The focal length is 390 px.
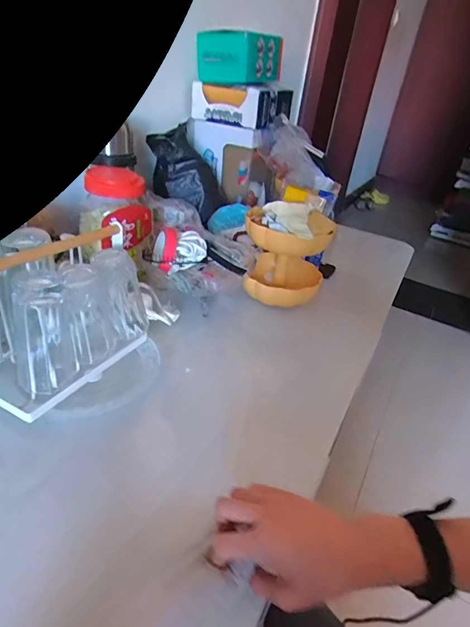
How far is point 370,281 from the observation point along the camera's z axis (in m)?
1.19

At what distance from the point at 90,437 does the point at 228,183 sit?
36.40 inches

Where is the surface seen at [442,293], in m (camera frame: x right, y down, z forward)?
(1.228, -0.117, 2.303)

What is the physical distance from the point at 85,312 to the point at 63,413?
14.6 cm

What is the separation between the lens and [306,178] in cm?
107.9

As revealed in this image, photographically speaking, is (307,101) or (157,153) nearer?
(157,153)

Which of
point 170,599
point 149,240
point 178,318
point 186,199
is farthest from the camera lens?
point 186,199

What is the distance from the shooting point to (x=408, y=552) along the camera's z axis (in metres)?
0.32

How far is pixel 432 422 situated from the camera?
5.677ft

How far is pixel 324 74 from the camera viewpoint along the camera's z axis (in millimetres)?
1734

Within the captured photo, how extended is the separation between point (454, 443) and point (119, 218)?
1.66 meters

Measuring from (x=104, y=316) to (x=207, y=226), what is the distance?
0.55 m

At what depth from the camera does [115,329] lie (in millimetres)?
581

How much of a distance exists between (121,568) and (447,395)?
5.526ft

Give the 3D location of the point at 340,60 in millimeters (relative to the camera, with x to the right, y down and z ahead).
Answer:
(492, -1183, 1818)

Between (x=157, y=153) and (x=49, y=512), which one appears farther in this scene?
(x=157, y=153)

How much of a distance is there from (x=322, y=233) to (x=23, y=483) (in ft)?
2.05

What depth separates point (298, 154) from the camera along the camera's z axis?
1.04m

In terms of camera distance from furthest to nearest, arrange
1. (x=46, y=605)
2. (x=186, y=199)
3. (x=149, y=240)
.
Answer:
(x=186, y=199) > (x=149, y=240) > (x=46, y=605)

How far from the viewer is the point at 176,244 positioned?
72.6 cm

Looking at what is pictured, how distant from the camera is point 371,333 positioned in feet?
4.34

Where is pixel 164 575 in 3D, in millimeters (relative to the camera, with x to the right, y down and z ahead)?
(-84, 316, 469)

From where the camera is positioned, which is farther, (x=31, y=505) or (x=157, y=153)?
(x=157, y=153)
